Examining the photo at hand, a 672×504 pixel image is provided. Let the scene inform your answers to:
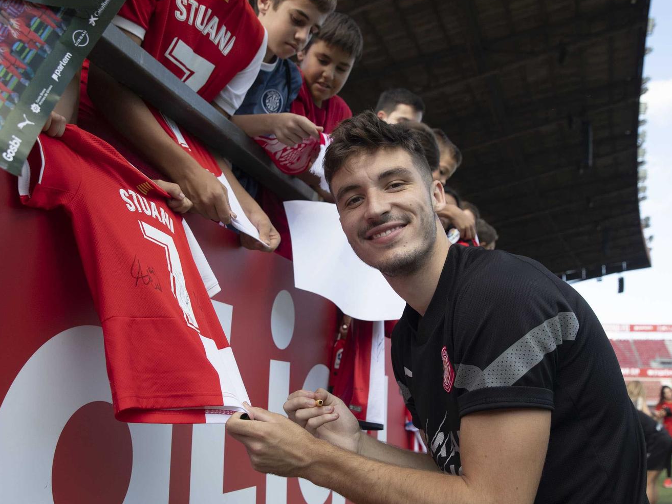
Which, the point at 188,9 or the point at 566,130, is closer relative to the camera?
the point at 188,9

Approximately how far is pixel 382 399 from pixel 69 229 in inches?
58.6

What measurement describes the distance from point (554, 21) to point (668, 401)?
657 centimetres

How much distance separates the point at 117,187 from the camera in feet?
3.98

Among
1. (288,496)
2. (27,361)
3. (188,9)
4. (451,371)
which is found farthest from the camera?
(288,496)

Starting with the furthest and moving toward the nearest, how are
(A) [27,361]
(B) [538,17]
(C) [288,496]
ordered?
1. (B) [538,17]
2. (C) [288,496]
3. (A) [27,361]

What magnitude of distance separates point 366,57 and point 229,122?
8736 millimetres

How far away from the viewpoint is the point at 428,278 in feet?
5.05

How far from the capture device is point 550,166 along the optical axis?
14.7 metres

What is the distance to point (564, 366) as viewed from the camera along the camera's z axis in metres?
1.28

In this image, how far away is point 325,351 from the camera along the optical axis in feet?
7.70

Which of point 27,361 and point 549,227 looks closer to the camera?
point 27,361

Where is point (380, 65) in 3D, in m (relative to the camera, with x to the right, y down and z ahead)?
(0.72, -3.07, 10.19)

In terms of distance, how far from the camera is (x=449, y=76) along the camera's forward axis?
10576mm

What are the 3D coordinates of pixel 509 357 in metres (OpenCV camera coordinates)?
(0.33, 0.20, 1.17)

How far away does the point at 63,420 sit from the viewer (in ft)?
3.77

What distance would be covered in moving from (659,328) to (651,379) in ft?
18.0

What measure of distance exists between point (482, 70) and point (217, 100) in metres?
9.47

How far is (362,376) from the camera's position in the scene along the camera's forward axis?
2343mm

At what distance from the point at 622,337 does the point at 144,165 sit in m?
34.3

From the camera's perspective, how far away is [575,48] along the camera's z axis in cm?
1001

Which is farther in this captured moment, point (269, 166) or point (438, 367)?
point (269, 166)

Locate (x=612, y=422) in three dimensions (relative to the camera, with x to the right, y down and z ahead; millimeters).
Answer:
(582, 360, 1308)
